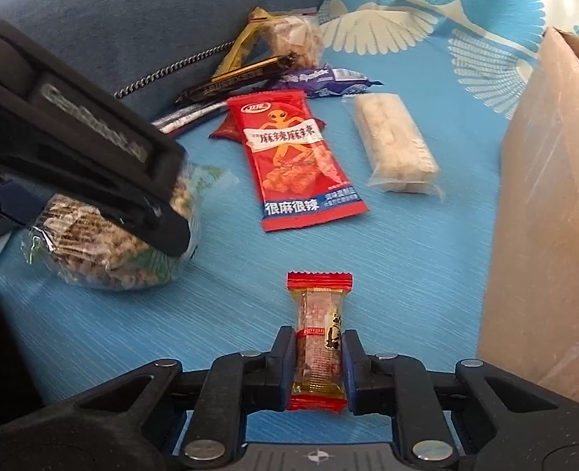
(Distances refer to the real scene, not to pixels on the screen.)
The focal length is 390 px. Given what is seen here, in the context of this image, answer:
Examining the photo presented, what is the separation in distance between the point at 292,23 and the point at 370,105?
0.131 meters

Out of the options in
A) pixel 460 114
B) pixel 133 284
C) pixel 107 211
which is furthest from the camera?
pixel 460 114

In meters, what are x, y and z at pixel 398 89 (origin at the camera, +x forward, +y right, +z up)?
(0.383, 0.114, 0.158)

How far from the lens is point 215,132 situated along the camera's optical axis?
295 mm

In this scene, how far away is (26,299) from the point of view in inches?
7.09

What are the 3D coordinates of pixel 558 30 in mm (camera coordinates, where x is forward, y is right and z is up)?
(235, 223, 178)

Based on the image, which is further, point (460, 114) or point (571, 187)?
point (460, 114)

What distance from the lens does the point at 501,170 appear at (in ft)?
0.949

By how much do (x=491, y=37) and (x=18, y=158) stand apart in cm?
55.5

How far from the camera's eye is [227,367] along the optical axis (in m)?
0.088

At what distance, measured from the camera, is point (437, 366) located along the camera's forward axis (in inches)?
6.80

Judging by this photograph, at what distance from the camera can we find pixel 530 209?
168 millimetres

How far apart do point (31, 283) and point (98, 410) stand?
0.524 ft

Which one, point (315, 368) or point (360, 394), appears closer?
point (360, 394)

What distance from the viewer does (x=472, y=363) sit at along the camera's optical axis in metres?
0.086

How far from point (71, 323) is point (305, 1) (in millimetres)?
483

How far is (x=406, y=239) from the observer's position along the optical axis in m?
0.230

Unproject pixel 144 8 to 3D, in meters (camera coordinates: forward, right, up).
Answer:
(0.253, -0.118, 0.179)

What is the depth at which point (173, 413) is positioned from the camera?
0.264 feet

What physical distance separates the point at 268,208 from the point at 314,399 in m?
0.126

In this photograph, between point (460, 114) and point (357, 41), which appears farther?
point (357, 41)

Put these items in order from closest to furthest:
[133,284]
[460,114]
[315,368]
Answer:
[315,368], [133,284], [460,114]

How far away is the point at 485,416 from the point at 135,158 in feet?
0.328
